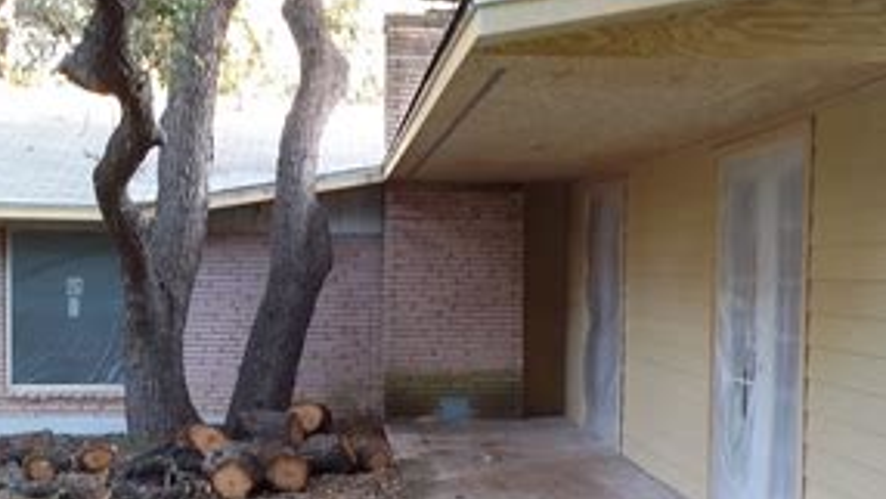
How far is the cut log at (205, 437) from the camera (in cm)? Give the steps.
Endpoints: (181, 439), (230, 439)
Real span ≈ 35.1 cm
Span in the image = 230 - 181 = 49 px
Focal length ≈ 1270 px
Depth = focal length * real span / span in the image = 1270 * 35.1 / 49 = 909.7 cm
